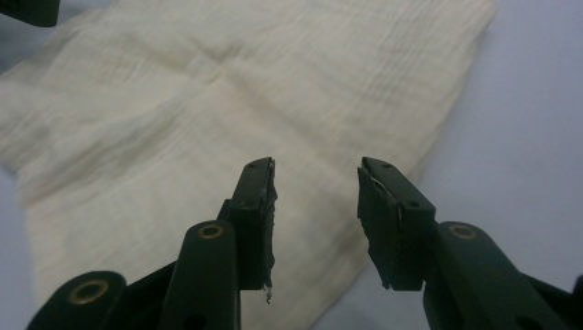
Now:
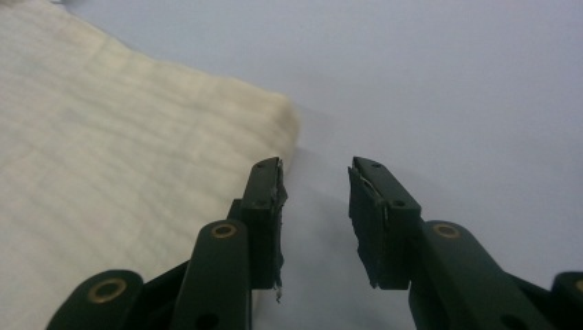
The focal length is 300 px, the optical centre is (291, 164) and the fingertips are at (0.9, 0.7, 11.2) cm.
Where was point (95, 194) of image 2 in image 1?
[299, 63]
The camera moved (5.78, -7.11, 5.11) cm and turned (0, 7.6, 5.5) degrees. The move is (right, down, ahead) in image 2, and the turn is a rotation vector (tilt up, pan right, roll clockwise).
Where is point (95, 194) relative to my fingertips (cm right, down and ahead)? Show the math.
In image 1: (299, 63)
Lens distortion: small
Without the rotation = (299, 63) rotated by (0, -7.6, -5.5) degrees = (249, 64)
Disparity in x = 249 - 95 = 154 px
Pixels from centre = 249 - 291 = -42 px
Depth = (focal length * move right - pixels from centre * move ahead) / disparity = (300 * 5.78 - (-42) * 5.11) / 154 = (1734 - (-214.62)) / 154 = 1948.62 / 154 = 12.7 cm
Right of the camera = (x - centre x) * depth / focal length = (95 - 291) * 12.7 / 300 = -8.3 cm
Down from the camera = (y - centre y) * depth / focal length = (194 - 164) * 12.7 / 300 = 1.3 cm
Offset = (right, down, depth) - fingertips = (-8.3, 1.3, 12.7) - (0.9, 0.7, 11.2) = (-9.2, 0.6, 1.5) cm
Between the fingers? no
